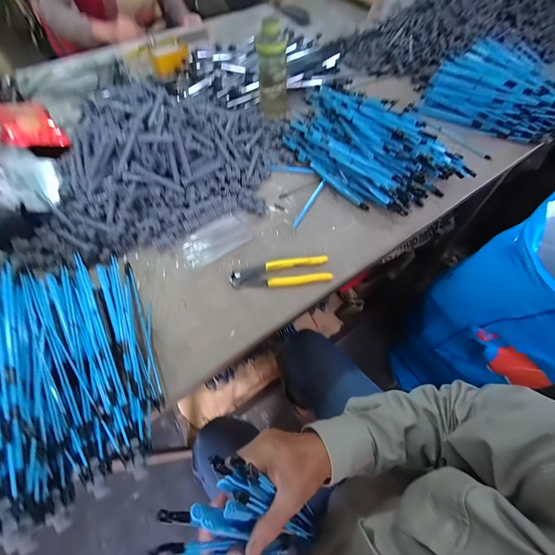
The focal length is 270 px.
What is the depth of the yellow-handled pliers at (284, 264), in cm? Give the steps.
Edge pixels: (231, 286), (329, 273)
Physical span across the view: about 16.6 cm
Apparent span = sqrt((329 - 231)^2 + (286 - 273)^2) = 99 px
Distance = focal length * physical span / apparent span = 270 * 16.6 / 99 = 45.3 cm
